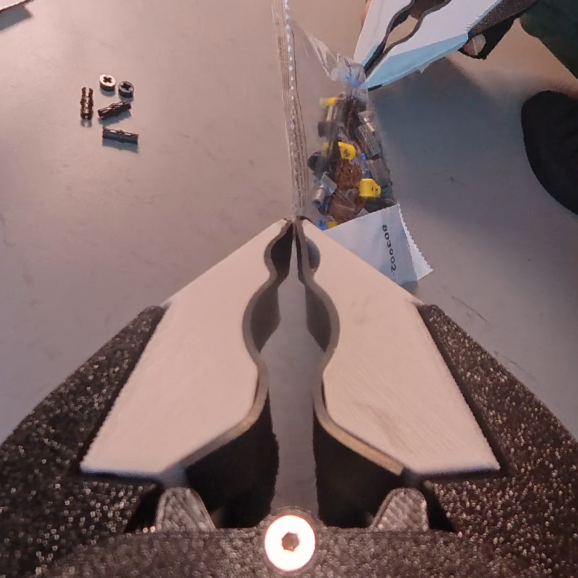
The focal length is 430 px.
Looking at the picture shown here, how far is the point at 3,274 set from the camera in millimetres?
169

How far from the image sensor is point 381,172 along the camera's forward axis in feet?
0.628

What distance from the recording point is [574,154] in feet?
1.120

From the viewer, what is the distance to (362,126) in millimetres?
188

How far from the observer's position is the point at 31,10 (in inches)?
8.38

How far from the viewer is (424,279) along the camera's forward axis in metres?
0.255

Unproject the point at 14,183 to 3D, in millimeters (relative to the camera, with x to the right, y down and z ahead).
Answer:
(-115, -45, 182)

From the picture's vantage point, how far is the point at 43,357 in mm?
165

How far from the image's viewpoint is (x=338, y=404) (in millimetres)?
75

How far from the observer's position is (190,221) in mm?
208

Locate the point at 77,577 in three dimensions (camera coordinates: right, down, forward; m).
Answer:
(-0.024, 0.033, 0.051)

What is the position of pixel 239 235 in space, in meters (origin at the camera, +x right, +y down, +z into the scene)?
(-0.024, -0.028, 0.216)
